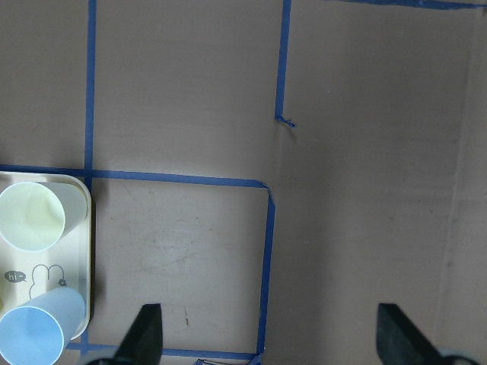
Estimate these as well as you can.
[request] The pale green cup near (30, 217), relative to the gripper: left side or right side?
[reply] left
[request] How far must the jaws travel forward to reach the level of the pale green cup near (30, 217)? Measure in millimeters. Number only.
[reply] 282
